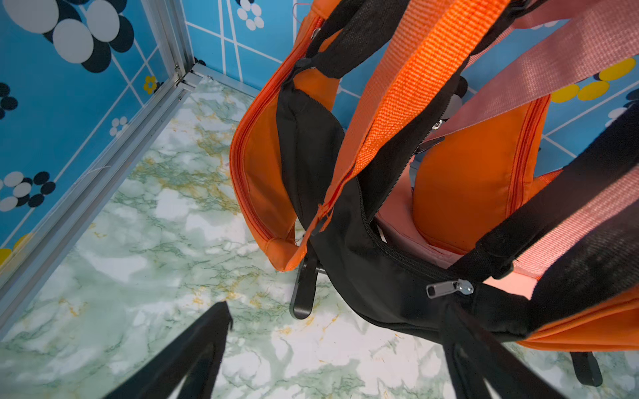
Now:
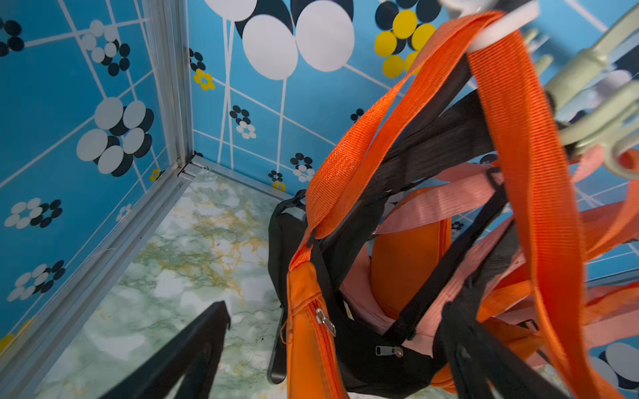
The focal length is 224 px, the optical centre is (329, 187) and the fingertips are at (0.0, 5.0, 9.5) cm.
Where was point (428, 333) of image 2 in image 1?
[528, 272]
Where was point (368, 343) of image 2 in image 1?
[417, 279]
